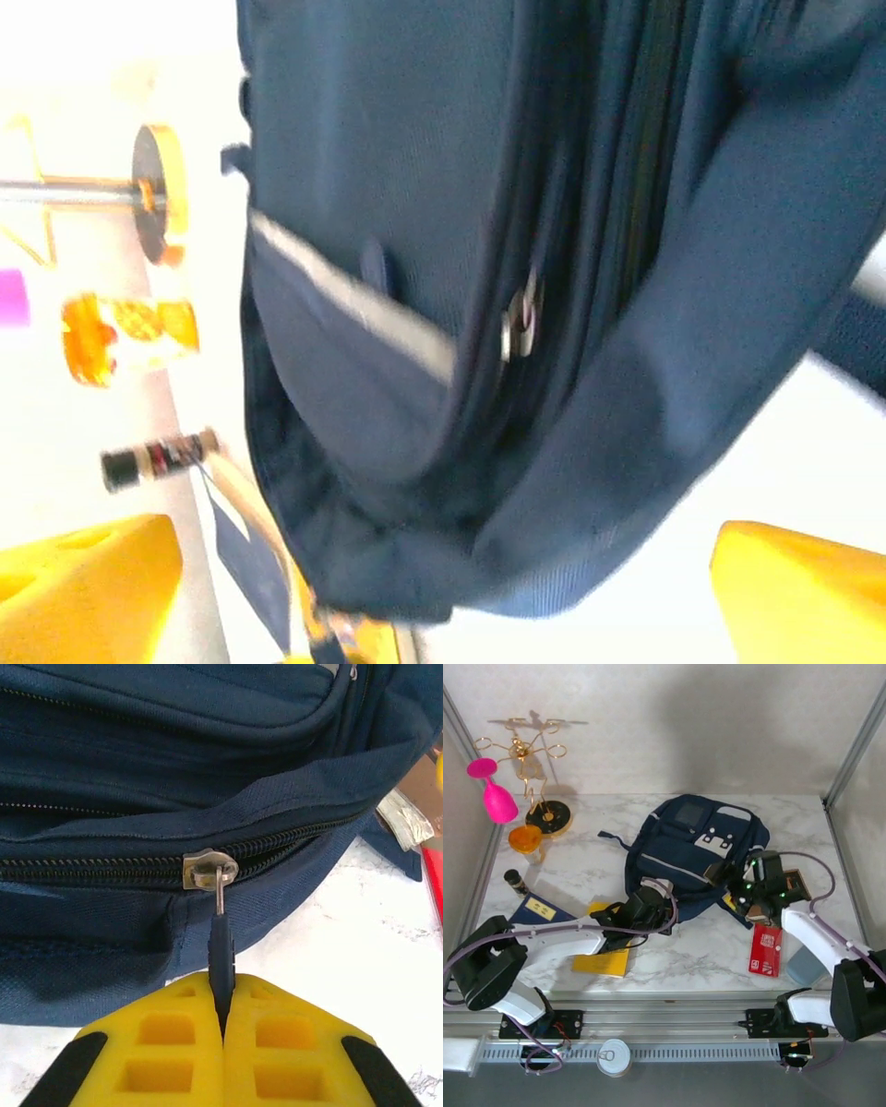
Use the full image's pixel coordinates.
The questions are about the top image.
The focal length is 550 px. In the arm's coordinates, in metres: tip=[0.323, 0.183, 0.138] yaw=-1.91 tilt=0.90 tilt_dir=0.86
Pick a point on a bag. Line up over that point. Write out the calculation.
Bag: at (415, 276)
Where the gripper would land: (747, 414)
Error right in the image: about -0.071 m
Error up in the image: about 0.043 m
Image right, in the arm's axes = (cos(yaw), sin(yaw)) = (cos(-1.91), sin(-1.91)) = (-0.333, -0.943)
Image up, in the arm's axes = (-sin(yaw), cos(yaw)) = (0.943, -0.333)
Move = error right * image right + error up * image up = -0.071 * (-0.333, -0.943) + 0.043 * (0.943, -0.333) = (0.064, 0.053) m
New position = tip + move = (0.323, 0.183) + (0.064, 0.053) = (0.387, 0.236) m
Distance to move = sqrt(0.064^2 + 0.053^2) = 0.083 m
Lined up already (within 0.02 m)? 0.083 >= 0.02, so no
